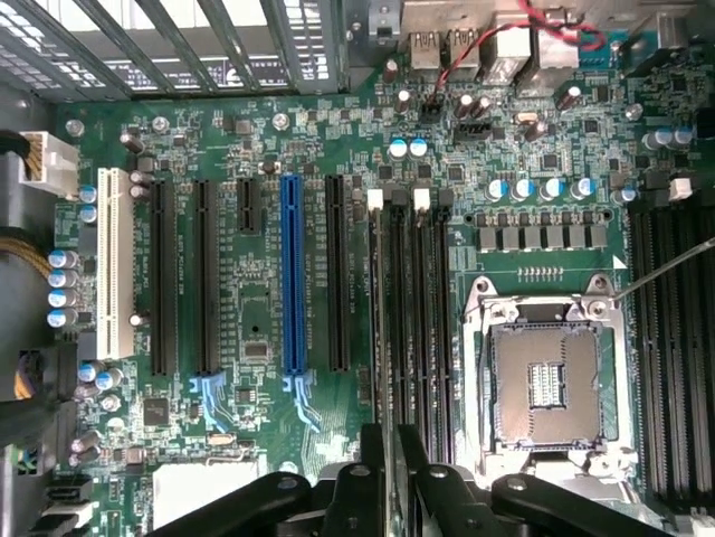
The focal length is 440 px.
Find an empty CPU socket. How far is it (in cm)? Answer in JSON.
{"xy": [547, 380], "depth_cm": 20.4}
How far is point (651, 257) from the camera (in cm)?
20.6
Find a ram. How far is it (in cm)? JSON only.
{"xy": [381, 336], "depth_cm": 20.2}
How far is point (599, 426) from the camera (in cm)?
20.2
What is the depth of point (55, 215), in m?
0.210
